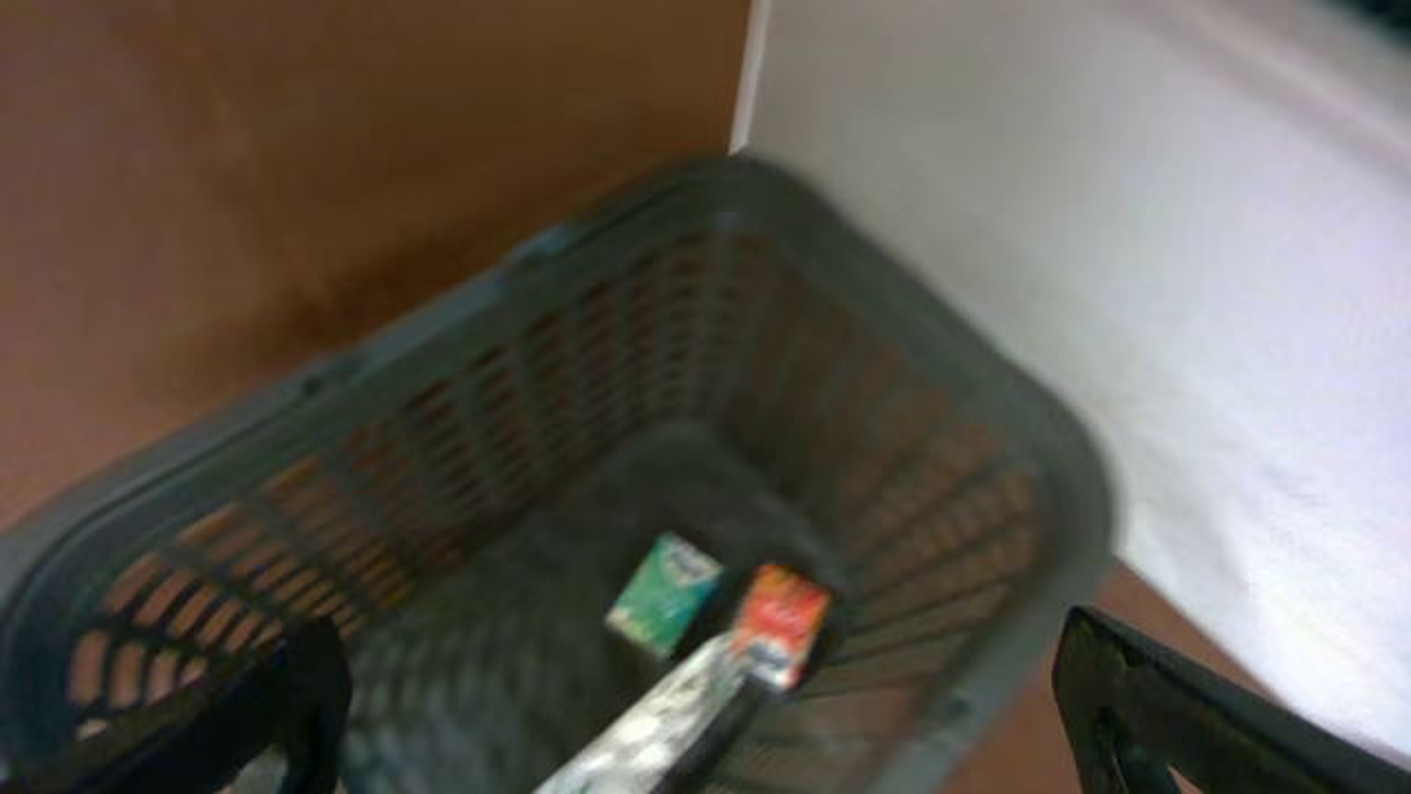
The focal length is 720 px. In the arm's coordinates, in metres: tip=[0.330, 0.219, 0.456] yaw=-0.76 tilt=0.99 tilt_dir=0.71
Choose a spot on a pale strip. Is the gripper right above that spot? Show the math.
Pale strip: at (640, 739)
Spot straight below the gripper: (603, 780)
Gap right in the picture ≈ 0.020 m
Gap up in the picture ≈ 0.020 m
Picture right, in the arm's axes = (cos(yaw), sin(yaw)) = (cos(-0.76), sin(-0.76)) = (0.725, -0.689)
Picture up, in the arm's axes = (-sin(yaw), cos(yaw)) = (0.689, 0.725)
Move = gap right × picture right + gap up × picture up = 0.020 × (0.725, -0.689) + 0.020 × (0.689, 0.725) = (0.028, 0.001) m
Target = tip + move = (0.330, 0.219) + (0.028, 0.001) = (0.358, 0.220) m
Distance to move = √(0.028² + 0.001²) = 0.028 m
Lined up (within 0.02 m)? 0.028 ≥ 0.02, so no
